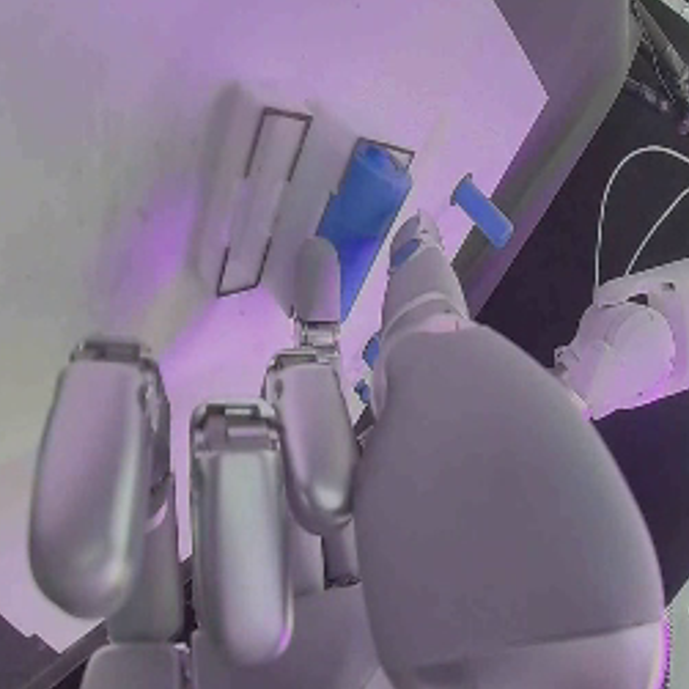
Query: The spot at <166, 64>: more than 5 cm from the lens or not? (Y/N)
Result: Y
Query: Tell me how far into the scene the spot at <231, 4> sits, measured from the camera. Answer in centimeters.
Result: 8 cm
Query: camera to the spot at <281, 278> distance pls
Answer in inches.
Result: 6 in
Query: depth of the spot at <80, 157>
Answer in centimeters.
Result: 7 cm
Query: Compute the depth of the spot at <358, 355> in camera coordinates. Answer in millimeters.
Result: 297 mm
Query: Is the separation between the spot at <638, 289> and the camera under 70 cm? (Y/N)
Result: Y
